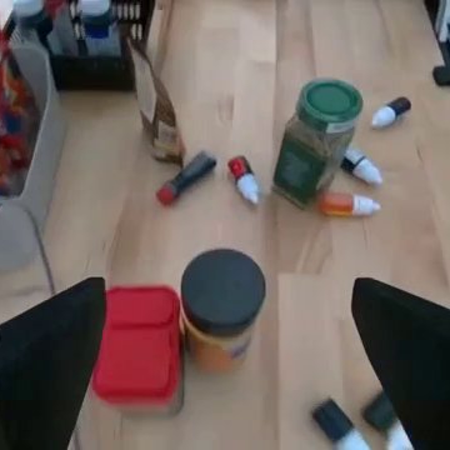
Q1. Which way must the seasoning jar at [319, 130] move to reach the brown packet, left or right?
A1. left

Q2. Does the width of the seasoning jar fall short of 2.7 centimetres? Return a boolean.
A2. false

